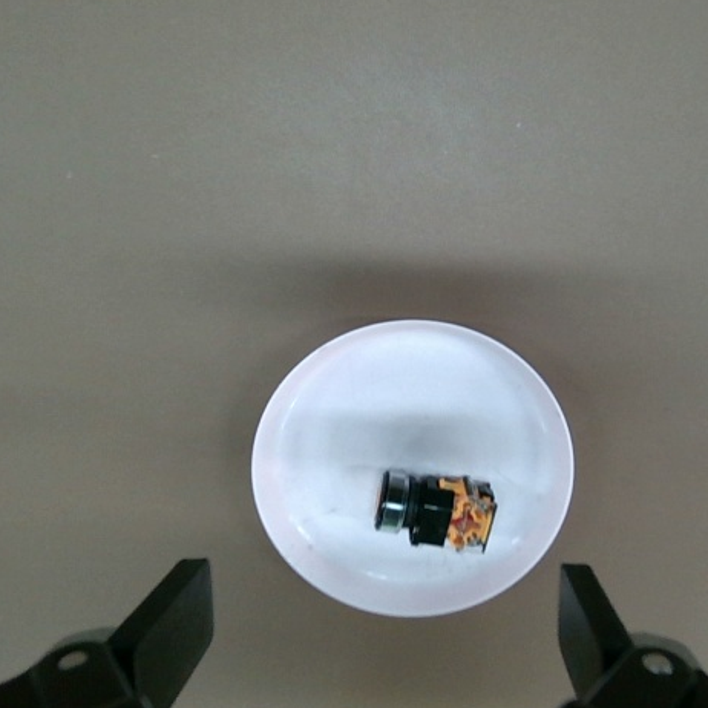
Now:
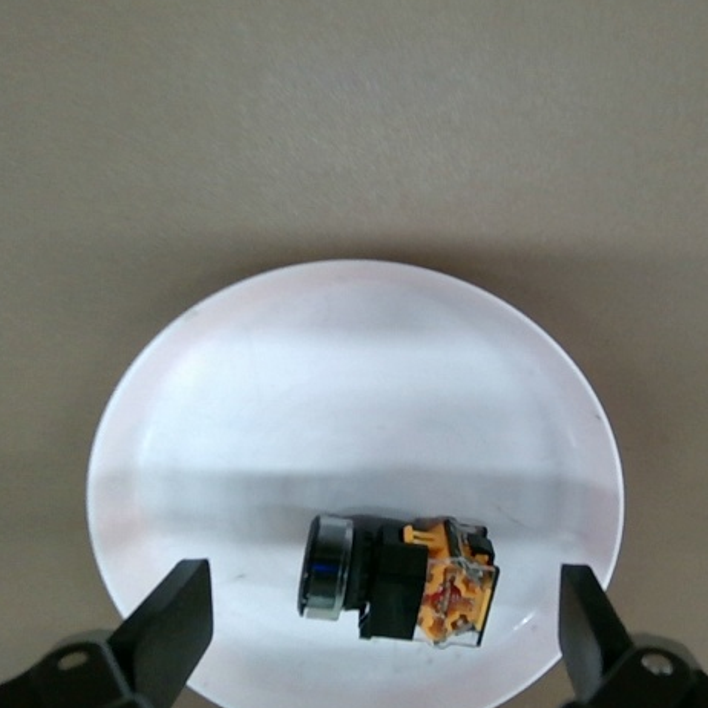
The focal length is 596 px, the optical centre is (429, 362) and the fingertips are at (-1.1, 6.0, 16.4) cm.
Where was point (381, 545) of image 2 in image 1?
[426, 489]
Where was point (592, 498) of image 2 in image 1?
[554, 468]
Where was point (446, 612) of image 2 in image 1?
[464, 530]
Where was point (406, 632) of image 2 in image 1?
[440, 542]
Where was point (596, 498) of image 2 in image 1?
[557, 468]
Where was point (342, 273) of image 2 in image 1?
[409, 326]
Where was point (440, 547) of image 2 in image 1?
[461, 492]
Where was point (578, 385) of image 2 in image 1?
[548, 397]
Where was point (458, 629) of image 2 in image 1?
[471, 542]
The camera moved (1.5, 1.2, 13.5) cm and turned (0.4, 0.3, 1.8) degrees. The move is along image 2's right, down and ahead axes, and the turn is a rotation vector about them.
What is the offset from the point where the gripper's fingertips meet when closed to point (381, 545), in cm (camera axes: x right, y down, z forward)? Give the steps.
In image 1: (426, 489)
Lens distortion: small
Without the rotation = (426, 489) rotated by (-0.4, -0.3, -1.8) degrees = (427, 493)
Shift in y = 493 - 545 = -52 px
Pixels from centre = 493 - 362 = 131 px
Depth = (focal length * move down - pixels from centre * move ahead) / shift = (596 * 1.2 - 131 * 13.5) / (-52) = (715.2 - 1768.5) / (-52) = -1053.3 / (-52) = 20.3 cm
Right of the camera = (x - centre x) * depth / focal length = (381 - 429) * 20.3 / 596 = -1.6 cm
Down from the camera = (y - centre y) * depth / focal length = (545 - 362) * 20.3 / 596 = 6.2 cm
From the fingertips = (right, down, depth) - fingertips = (-1.6, 6.2, 20.3) - (-1.1, 6.0, 16.4) = (-0.5, 0.2, 3.9) cm
Would the fingertips close on that exact spot? no
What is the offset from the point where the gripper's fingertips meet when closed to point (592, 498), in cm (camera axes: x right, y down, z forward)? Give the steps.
In image 1: (554, 468)
Lens distortion: small
Without the rotation = (554, 468) rotated by (-0.4, -0.3, -1.8) degrees = (554, 468)
Shift in x = 554 - 592 = -38 px
Pixels from centre = 554 - 429 = 125 px
Depth = (focal length * move right - pixels from centre * move ahead) / shift = (596 * 1.5 - 125 * 13.5) / (-38) = (894 - 1687.5) / (-38) = -793.5 / (-38) = 20.9 cm
Right of the camera = (x - centre x) * depth / focal length = (592 - 429) * 20.9 / 596 = 5.7 cm
Down from the camera = (y - centre y) * depth / focal length = (498 - 362) * 20.9 / 596 = 4.8 cm
From the fingertips = (right, down, depth) - fingertips = (5.7, 4.8, 20.9) - (-1.1, 6.0, 16.4) = (6.8, -1.2, 4.5) cm
Would the fingertips close on that exact spot? no
